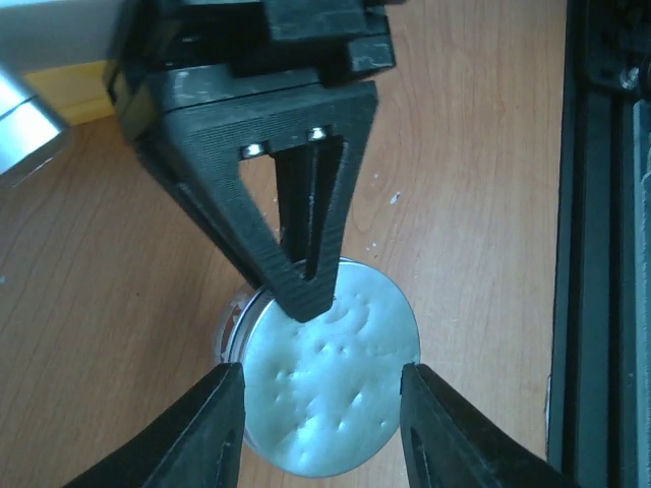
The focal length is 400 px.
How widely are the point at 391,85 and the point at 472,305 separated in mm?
162

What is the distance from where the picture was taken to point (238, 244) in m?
0.118

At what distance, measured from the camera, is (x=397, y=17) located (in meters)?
0.299

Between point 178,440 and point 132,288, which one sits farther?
point 132,288

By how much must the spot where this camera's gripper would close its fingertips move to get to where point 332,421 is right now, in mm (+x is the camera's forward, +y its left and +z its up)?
(55, -3, -32)

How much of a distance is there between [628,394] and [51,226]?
0.364 m

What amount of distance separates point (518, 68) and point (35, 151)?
32.3 cm

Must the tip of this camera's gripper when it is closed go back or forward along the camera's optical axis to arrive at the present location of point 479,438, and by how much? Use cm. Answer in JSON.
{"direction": "back", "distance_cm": 3.6}

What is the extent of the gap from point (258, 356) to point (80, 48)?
0.104 meters

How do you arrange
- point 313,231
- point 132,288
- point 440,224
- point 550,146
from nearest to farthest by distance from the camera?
point 313,231 → point 132,288 → point 440,224 → point 550,146

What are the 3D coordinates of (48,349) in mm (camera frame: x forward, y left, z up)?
(212, 147, -56)

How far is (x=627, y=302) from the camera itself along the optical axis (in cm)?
26.3

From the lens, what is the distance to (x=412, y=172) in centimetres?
26.7

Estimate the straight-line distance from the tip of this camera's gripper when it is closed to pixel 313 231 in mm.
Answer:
58

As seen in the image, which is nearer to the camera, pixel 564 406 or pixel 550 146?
pixel 564 406

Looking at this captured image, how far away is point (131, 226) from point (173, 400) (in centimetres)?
10.2

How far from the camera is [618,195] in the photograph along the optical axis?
28.4cm

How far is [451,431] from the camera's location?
0.063m

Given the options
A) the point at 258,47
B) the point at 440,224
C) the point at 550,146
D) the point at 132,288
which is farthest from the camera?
the point at 550,146

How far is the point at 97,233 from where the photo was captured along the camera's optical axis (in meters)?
0.231

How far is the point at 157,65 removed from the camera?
0.313 ft

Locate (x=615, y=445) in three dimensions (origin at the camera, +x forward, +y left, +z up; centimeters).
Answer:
(23.7, -17.7, -12.0)

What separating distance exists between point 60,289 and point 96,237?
0.112 ft

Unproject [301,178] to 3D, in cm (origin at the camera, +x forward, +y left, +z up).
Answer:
(13.9, 0.7, 2.4)

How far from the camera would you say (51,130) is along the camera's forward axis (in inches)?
3.65

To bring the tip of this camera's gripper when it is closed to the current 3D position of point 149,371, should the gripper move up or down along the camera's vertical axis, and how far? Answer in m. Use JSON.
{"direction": "down", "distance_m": 0.034}
